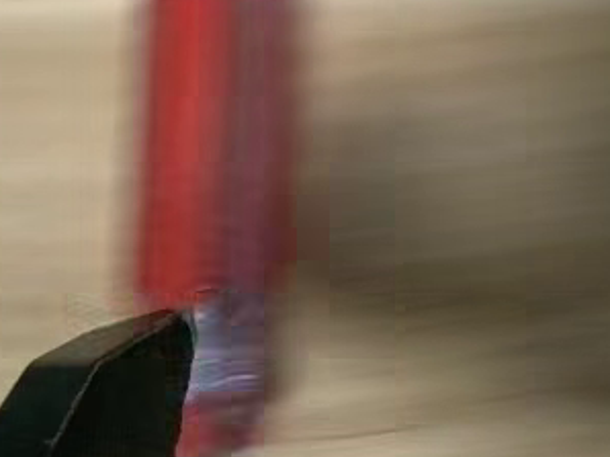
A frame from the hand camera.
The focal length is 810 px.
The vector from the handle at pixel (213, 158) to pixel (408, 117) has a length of 0.04 m.
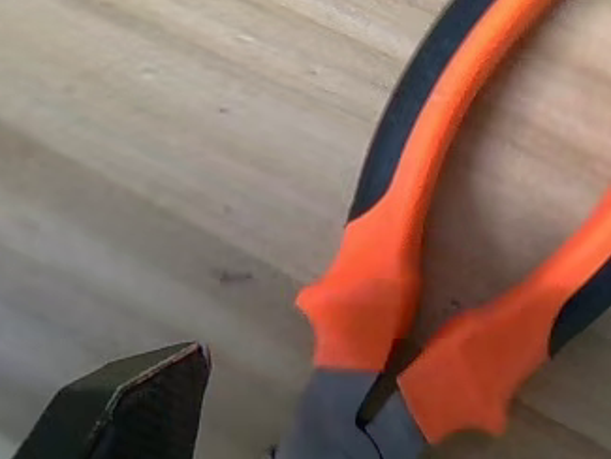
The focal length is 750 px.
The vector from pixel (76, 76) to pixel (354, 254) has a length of 0.07 m.
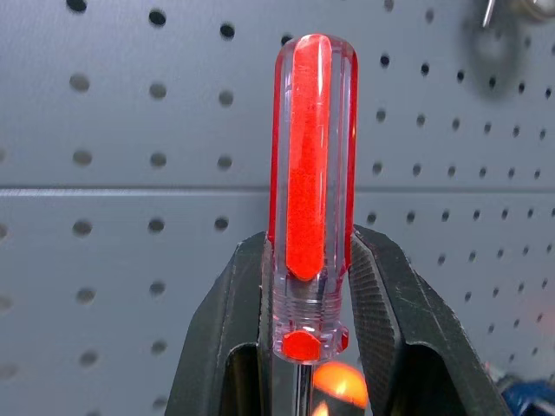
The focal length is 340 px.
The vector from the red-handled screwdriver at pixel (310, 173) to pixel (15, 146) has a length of 0.11 m.
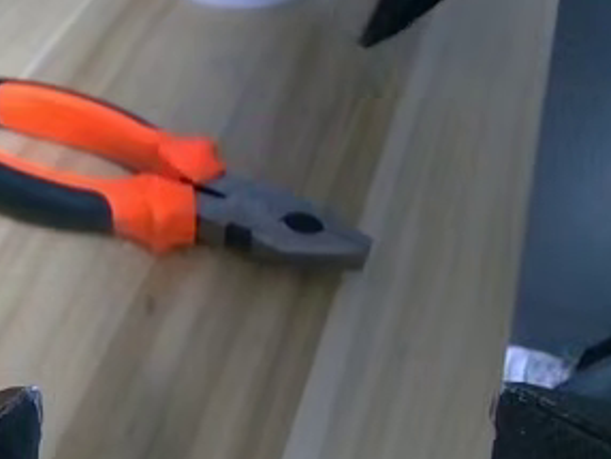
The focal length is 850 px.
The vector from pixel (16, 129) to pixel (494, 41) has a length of 0.21 m.
